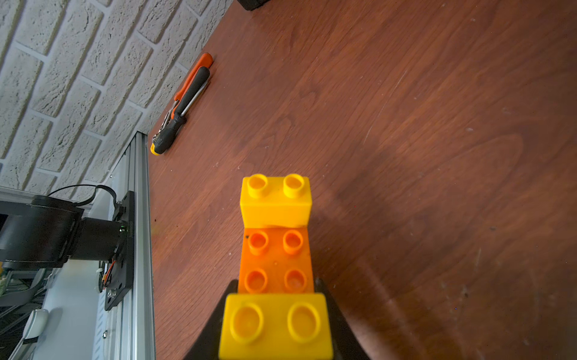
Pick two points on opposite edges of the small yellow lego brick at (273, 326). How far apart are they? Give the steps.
Real size ≈ 3.0 cm
Opposite edges: (222, 326), (329, 326)
Size in pixels = 329 − 222 = 107 px
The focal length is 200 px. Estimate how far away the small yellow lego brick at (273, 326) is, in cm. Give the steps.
Depth = focal length × real size / size in pixels = 200 × 3.0 / 107 = 5.6 cm
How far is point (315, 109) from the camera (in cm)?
17.5
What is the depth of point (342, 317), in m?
0.070
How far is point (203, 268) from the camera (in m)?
0.205
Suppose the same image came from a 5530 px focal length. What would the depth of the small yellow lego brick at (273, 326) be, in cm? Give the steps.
Depth = focal length × real size / size in pixels = 5530 × 3.0 / 107 = 155.0 cm
